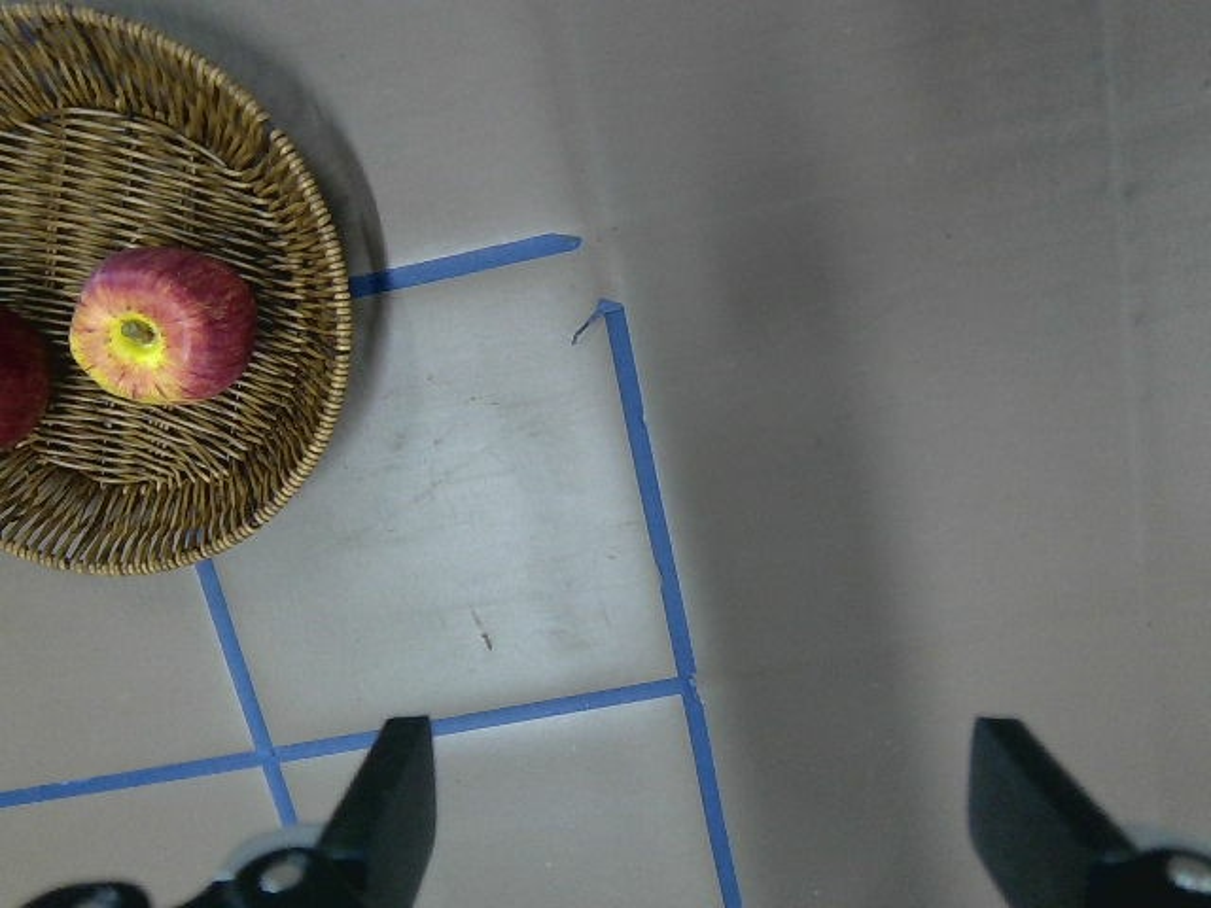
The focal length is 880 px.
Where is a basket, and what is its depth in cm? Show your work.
Position in the image: (133, 146)
Endpoints: (175, 44), (175, 566)
Span in the image = 566 - 44 = 522 px
Actual span ≈ 22.8 cm
Depth = focal length · actual span / span in the image = 880 · 22.8 / 522 = 38.4 cm
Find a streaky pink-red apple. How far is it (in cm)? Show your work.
Position in the image: (165, 316)
Endpoints: (162, 248), (162, 403)
Span in the image = 403 - 248 = 155 px
Actual span ≈ 6.4 cm
Depth = focal length · actual span / span in the image = 880 · 6.4 / 155 = 36.3 cm
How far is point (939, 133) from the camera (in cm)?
39.5
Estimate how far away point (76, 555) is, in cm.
41.6
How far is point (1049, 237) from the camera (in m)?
0.41
